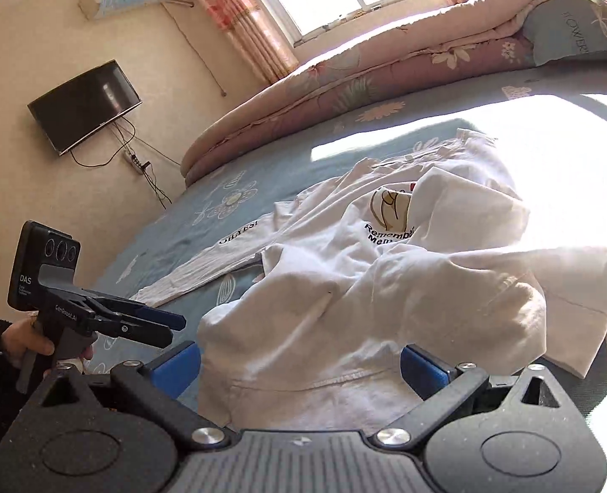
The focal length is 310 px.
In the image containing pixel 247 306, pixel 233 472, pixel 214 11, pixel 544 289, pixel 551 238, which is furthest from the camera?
pixel 214 11

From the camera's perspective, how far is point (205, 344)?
12.27 inches

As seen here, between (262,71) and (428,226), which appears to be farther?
(262,71)

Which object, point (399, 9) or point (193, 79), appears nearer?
point (399, 9)

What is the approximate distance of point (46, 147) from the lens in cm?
136.5

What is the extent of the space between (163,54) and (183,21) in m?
0.486

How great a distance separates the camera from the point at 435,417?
0.061 m

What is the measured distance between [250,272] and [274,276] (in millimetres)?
168

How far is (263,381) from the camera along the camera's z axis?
0.282 meters

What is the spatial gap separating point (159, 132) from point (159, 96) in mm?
317

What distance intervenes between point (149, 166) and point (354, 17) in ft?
6.330

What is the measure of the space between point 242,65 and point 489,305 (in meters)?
2.972

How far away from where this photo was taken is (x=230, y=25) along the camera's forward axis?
2.302 metres

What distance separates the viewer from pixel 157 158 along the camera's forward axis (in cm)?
201.4

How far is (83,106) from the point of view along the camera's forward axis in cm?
149.5

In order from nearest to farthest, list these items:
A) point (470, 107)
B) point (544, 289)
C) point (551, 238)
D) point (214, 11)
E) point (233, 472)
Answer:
point (233, 472), point (544, 289), point (551, 238), point (470, 107), point (214, 11)

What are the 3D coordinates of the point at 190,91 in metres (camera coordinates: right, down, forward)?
(-0.920, -1.293, 2.264)

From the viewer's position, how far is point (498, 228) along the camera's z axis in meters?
0.269

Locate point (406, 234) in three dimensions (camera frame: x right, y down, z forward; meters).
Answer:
(0.120, -0.016, 0.357)

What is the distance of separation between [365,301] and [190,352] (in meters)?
0.192

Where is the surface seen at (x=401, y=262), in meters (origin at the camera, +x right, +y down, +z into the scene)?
(0.083, 0.013, 0.260)

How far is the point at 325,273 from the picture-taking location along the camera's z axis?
319 millimetres

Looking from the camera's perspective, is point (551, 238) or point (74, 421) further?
point (551, 238)
